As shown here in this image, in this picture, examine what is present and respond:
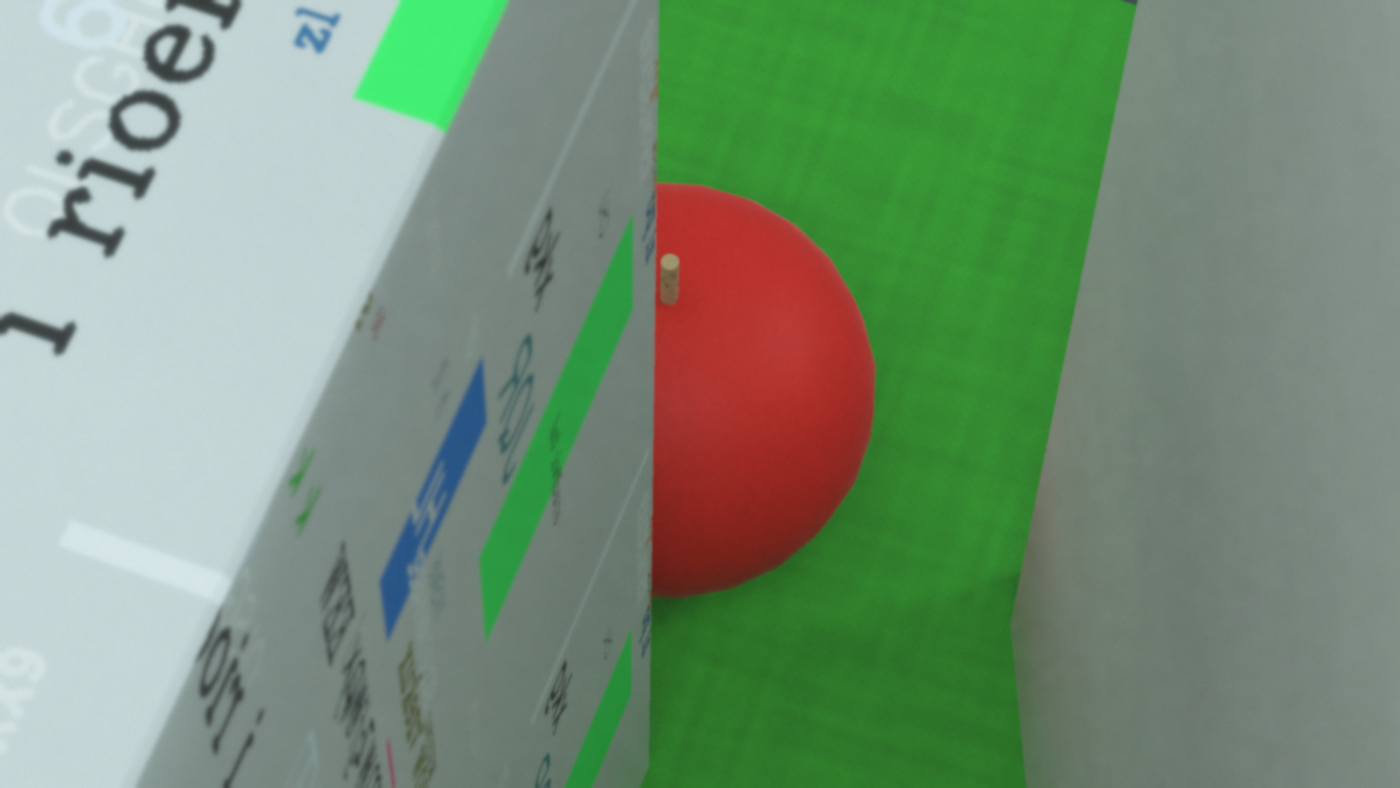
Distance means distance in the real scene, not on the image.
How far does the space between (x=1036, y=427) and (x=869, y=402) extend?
0.153 feet

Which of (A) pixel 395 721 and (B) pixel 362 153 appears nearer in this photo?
(B) pixel 362 153

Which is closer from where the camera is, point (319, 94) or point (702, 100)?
point (319, 94)

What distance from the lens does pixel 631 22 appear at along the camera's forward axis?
403 mm

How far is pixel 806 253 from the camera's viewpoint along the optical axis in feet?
1.908

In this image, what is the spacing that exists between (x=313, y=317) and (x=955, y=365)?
11.90 inches

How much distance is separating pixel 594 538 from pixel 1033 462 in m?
0.151

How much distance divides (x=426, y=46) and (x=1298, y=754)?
0.106 meters

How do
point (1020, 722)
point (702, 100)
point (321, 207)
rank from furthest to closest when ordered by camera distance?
1. point (702, 100)
2. point (1020, 722)
3. point (321, 207)

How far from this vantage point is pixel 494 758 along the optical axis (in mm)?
466

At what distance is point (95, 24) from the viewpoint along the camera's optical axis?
0.346 meters

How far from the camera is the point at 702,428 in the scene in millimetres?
564

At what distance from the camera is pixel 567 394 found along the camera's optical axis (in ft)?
1.428

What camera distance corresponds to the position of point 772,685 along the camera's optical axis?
0.602m

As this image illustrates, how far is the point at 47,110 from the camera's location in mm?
342

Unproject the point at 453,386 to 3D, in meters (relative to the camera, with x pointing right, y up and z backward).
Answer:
(-0.023, 0.001, -0.379)

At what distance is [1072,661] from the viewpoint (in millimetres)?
536

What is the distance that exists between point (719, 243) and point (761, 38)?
0.088 meters

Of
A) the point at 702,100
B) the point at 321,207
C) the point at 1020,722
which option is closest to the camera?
the point at 321,207

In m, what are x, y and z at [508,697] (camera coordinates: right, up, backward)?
(-0.022, -0.035, -0.462)

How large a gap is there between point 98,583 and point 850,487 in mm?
276

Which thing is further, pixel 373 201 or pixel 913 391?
pixel 913 391

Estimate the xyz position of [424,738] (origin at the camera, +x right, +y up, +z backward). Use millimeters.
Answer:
(-29, -36, -422)
